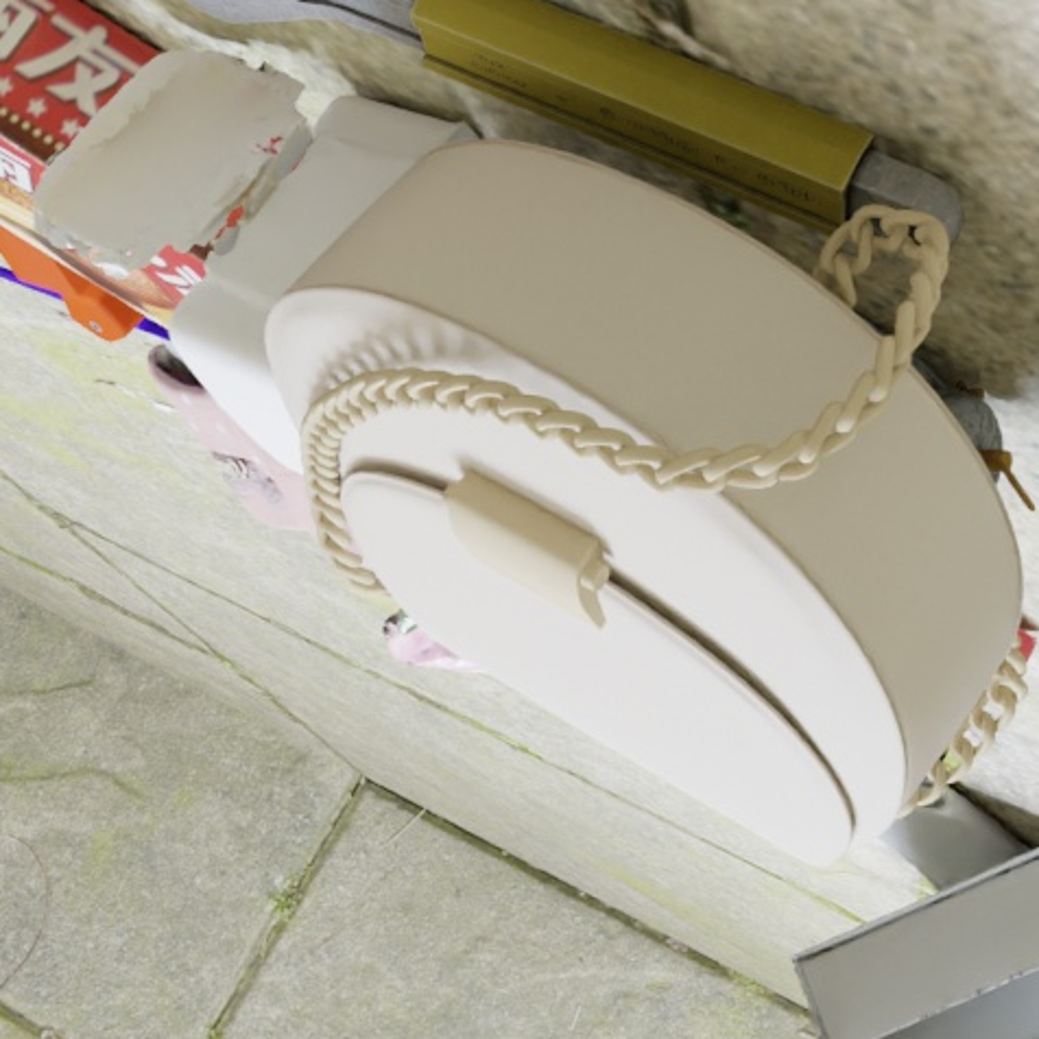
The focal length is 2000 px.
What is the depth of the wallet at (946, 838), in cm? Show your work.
Opposite edges: (882, 835), (1028, 848)
Real span ≈ 8.2 cm
Span in the image = sqrt((1028 - 882)^2 + (848 - 835)^2) = 147 px
Distance = focal length * real span / span in the image = 2000 * 8.2 / 147 = 111.6 cm
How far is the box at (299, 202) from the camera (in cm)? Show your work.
Opposite edges: (457, 123), (279, 461)
Real span ≈ 12.4 cm
Span in the image = sqrt((457 - 279)^2 + (461 - 123)^2) = 382 px
Distance = focal length * real span / span in the image = 2000 * 12.4 / 382 = 64.9 cm
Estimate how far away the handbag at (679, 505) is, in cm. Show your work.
Opposite edges: (296, 275), (1014, 706)
Real span ≈ 23.2 cm
Span in the image = sqrt((1014 - 296)^2 + (706 - 275)^2) = 837 px
Distance = focal length * real span / span in the image = 2000 * 23.2 / 837 = 55.4 cm
